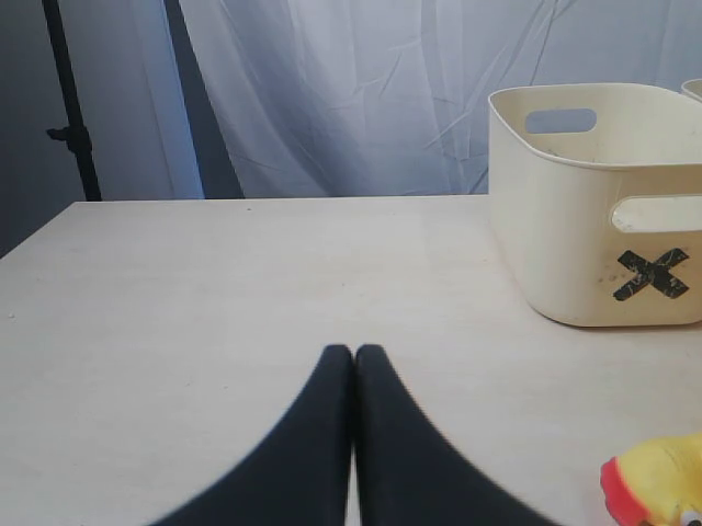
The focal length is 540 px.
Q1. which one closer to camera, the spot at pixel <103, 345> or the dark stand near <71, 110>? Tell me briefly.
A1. The spot at pixel <103, 345>.

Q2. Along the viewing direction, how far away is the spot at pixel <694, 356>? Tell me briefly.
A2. Maybe 15.7 inches.

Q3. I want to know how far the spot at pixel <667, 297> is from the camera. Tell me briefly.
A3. Roughly 16.1 inches from the viewpoint.

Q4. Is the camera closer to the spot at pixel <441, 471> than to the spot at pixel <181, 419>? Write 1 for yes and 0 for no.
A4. 1

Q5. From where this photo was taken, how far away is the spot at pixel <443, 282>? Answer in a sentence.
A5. I'd estimate 19.9 inches.

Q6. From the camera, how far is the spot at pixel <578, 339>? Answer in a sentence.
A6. That's 16.6 inches.

